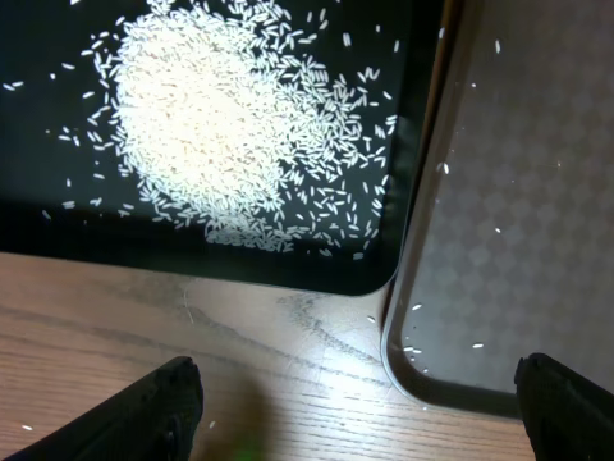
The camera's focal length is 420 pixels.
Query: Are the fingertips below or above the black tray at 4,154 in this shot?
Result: below
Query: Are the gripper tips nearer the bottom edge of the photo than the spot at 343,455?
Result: no
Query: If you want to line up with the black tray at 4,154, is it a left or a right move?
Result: left
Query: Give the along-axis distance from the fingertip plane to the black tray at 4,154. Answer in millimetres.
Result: 171
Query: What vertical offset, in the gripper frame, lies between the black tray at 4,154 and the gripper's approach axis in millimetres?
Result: 5 up
